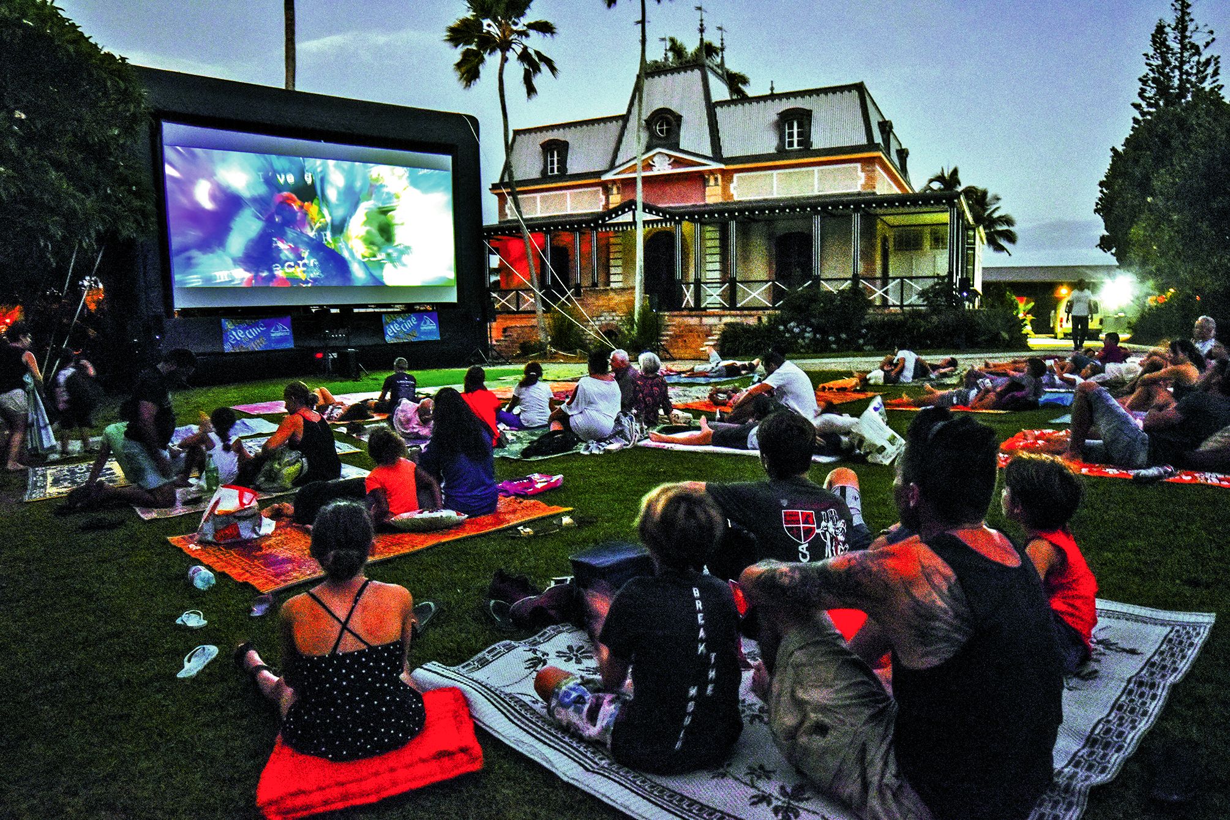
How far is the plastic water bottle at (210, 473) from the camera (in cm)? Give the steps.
Edges: (207, 453), (213, 493)
Real size ≈ 34.0 cm
Apparent size = √((213 - 207)² + (493 - 453)²) = 40 px
Focal length ≈ 850 px
Depth = focal length × real size / apparent size = 850 × 34.0 / 40 = 722.5 cm
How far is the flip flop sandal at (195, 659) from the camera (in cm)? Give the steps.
Edges: (177, 677), (213, 645)
Real size ≈ 21.8 cm
Apparent size = √((213 - 177)² + (677 - 645)²) = 48 px
Depth = focal length × real size / apparent size = 850 × 21.8 / 48 = 386.0 cm
